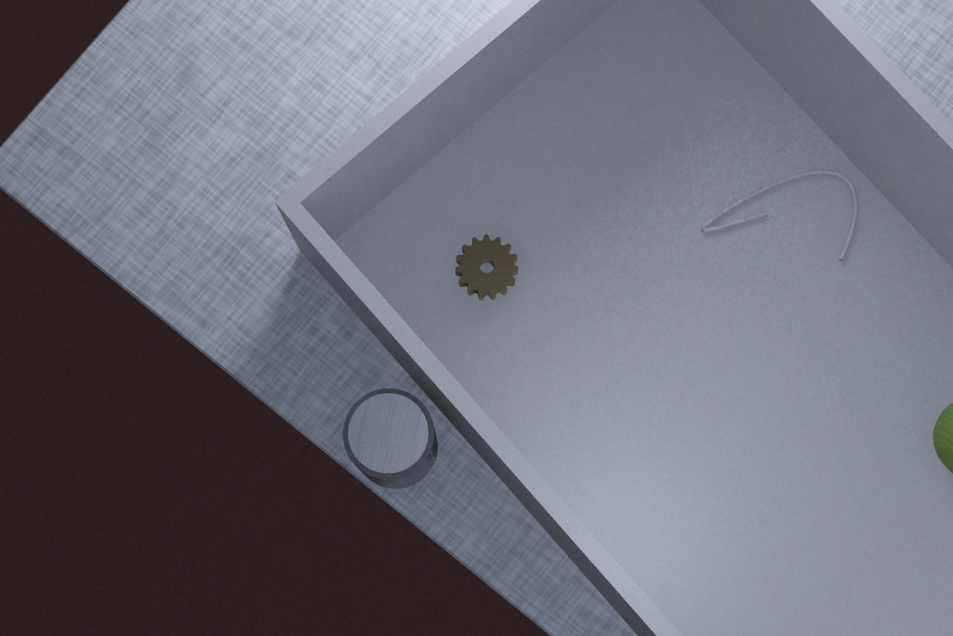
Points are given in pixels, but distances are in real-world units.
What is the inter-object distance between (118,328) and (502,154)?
105.8 centimetres

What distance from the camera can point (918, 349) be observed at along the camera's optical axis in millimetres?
1282

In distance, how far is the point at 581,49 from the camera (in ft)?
4.34

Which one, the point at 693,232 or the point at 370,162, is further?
the point at 693,232

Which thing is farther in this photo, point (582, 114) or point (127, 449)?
point (127, 449)

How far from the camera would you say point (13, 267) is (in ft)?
7.32

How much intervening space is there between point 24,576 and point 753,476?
124.2 centimetres

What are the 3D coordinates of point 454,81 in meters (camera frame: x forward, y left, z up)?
(1.165, 0.016, 0.172)

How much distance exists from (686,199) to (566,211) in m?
0.10

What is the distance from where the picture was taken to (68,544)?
216.8 centimetres

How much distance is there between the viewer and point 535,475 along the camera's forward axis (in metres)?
1.10

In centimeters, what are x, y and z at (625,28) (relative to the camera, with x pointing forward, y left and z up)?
(132.6, -12.3, 24.0)

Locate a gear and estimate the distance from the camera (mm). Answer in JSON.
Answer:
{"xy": [492, 257], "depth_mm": 1277}

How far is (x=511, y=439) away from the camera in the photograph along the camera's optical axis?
1.27 meters

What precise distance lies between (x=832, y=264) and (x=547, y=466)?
284mm

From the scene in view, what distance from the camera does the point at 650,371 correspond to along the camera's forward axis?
1279 millimetres

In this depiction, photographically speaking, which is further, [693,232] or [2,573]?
[2,573]

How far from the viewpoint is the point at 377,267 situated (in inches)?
50.87
